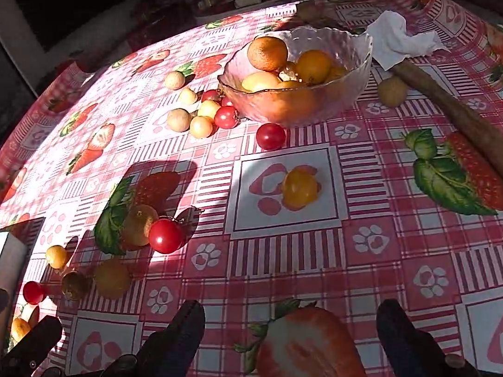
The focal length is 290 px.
[request] Can I get the width of the yellow-orange tomato at (300, 184)?
[1] 4.2 cm [2] 2.1 cm [3] 8.7 cm [4] 1.0 cm
[reply] [2] 2.1 cm
[request] which one closer to camera, the yellow-orange tomato at (300, 184) or the white tissue at (393, 44)?
[1] the white tissue [2] the yellow-orange tomato
[reply] [2] the yellow-orange tomato
